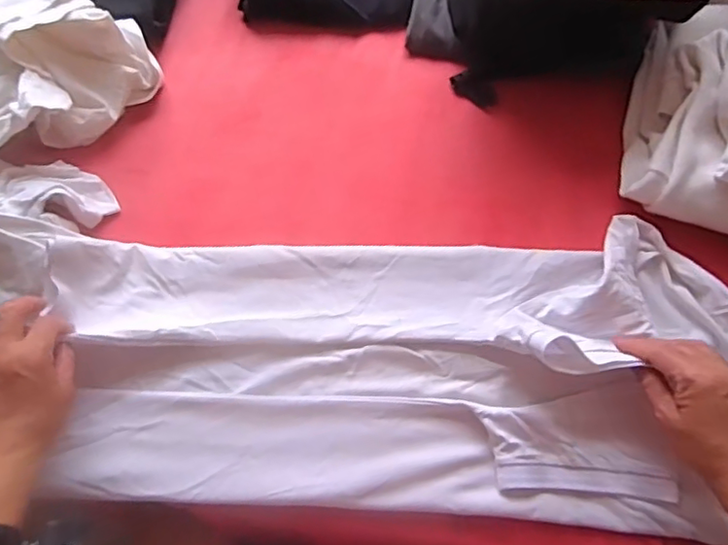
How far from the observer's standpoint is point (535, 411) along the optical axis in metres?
0.542

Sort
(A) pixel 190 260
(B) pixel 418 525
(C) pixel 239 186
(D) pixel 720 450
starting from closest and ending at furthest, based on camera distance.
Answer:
1. (D) pixel 720 450
2. (B) pixel 418 525
3. (A) pixel 190 260
4. (C) pixel 239 186

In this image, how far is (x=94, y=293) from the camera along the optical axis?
548 millimetres

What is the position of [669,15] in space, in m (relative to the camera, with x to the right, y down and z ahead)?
(0.311, -0.264, 0.652)

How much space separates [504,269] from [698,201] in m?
0.203

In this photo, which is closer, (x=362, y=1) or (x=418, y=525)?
(x=418, y=525)

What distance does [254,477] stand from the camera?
0.506m

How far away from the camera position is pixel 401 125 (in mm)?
675

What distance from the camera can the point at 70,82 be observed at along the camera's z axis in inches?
23.76

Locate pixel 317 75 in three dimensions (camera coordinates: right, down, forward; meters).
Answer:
(-0.057, -0.229, 0.689)

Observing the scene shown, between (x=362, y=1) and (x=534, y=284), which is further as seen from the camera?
(x=362, y=1)

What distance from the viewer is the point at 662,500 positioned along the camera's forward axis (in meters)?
0.536

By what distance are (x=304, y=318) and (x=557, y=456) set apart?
10.43 inches

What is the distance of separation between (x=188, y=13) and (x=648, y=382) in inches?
25.26

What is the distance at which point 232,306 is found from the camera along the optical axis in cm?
56.3

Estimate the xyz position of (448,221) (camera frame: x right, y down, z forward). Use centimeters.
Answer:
(8.8, -5.4, 63.8)

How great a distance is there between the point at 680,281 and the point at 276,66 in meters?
0.492

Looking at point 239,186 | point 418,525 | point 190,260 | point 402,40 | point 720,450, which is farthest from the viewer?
point 402,40

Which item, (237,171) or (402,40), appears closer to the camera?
(237,171)

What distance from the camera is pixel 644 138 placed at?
0.665m

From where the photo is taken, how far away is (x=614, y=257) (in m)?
0.595

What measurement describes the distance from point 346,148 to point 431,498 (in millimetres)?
379

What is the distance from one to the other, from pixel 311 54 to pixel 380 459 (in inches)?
18.42
